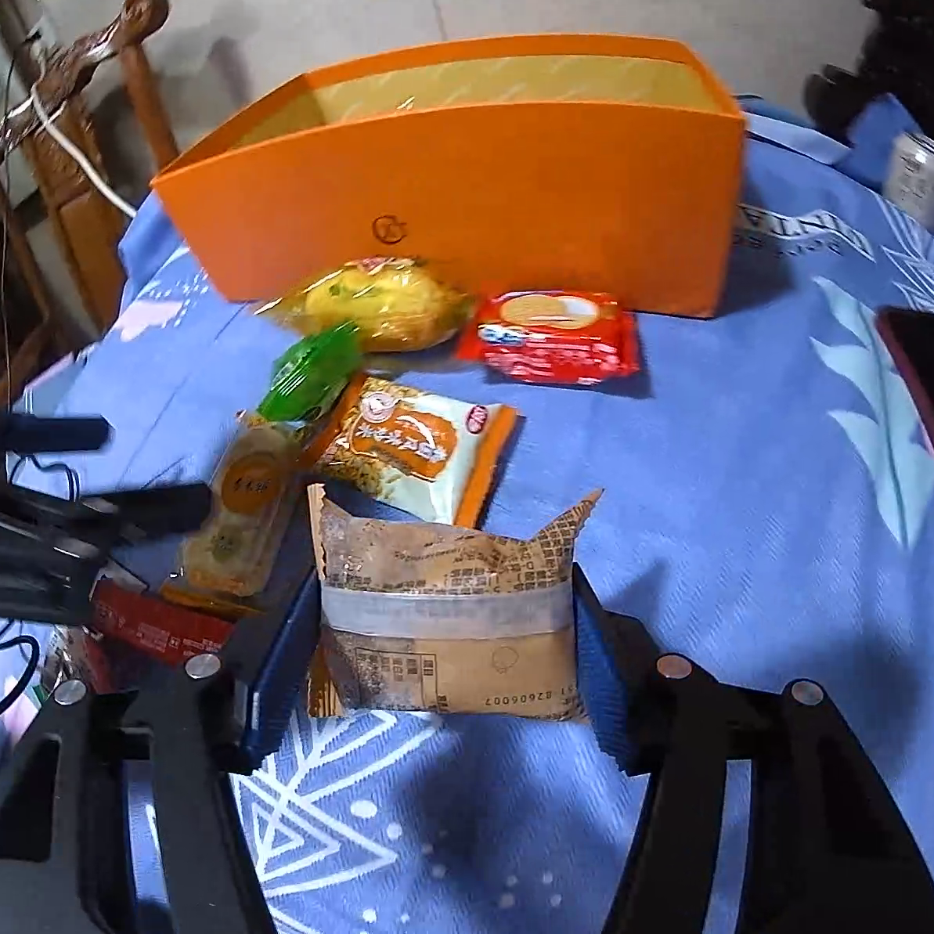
(1) How far off is the orange box at (510,161) from whoever took this picture?
1) 18.1 cm
2) 25.8 cm
3) 12.7 cm
4) 9.0 cm
Solution: 1
(2) How far off is the brown snack pack at (436,618) from whoever took this picture?
1) 15.6 cm
2) 9.8 cm
Solution: 2
(3) How far off is the red pack at (579,338) from whoever took this picture?
1) 10.5 cm
2) 5.5 cm
3) 2.9 cm
4) 20.0 cm
Solution: 4
(4) length the red pack at (579,338) please
1) 8.0 cm
2) 13.8 cm
3) 4.6 cm
Solution: 1
